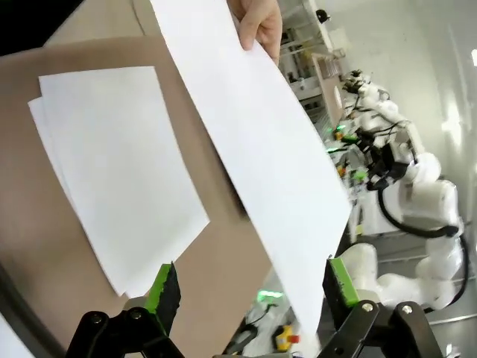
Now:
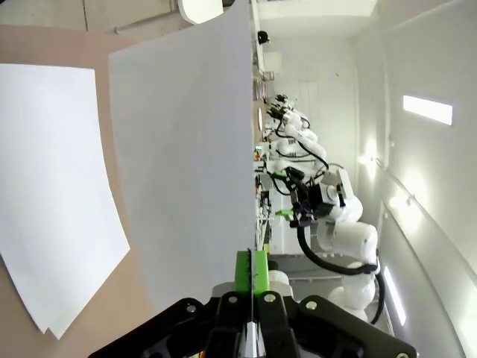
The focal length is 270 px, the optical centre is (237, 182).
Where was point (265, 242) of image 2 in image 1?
[358, 223]
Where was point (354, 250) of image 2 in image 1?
[433, 211]
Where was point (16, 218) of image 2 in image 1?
[97, 193]
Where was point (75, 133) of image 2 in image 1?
[146, 121]
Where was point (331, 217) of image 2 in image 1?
[407, 178]
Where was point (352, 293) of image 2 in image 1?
[438, 260]
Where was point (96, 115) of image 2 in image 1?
[163, 104]
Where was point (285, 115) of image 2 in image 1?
[361, 89]
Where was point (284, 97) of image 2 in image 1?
[359, 72]
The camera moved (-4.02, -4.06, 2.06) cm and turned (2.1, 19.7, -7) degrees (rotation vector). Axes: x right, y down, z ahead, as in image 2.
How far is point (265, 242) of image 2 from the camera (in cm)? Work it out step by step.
In image 1: (358, 223)
Lens distortion: too large to triangulate
Depth by eye ≈ 261.7 cm
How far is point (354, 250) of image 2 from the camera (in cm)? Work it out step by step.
In image 1: (433, 211)
Lens distortion: too large to triangulate
Depth by eye ≈ 64.4 cm
